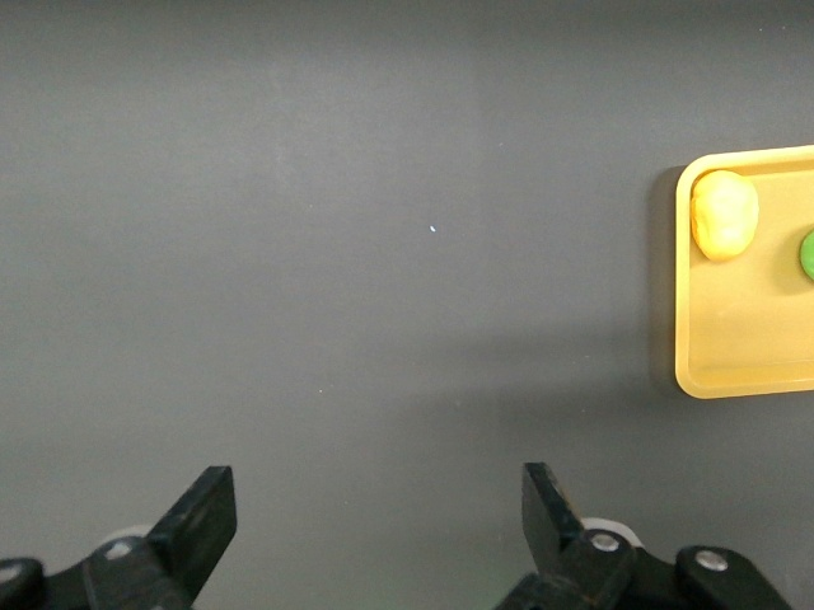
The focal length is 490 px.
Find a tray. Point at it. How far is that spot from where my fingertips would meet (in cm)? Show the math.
Where the fingertips would meet: pixel (380, 496), depth ≈ 16.4 cm
Tray: pixel (744, 308), depth ≈ 54.8 cm
Ahead = object depth − fingertip depth = 54.8 − 16.4 = 38.4 cm
Right of the fingertips ≈ 38.5 cm
Down from the fingertips ≈ -6.5 cm
Straight-line distance = √(ahead² + right² + down²) = √(38.4² + 38.5² + (-6.5)²) = 54.8 cm
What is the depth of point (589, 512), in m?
0.598
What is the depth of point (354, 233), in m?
0.543
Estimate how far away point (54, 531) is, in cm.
60.6
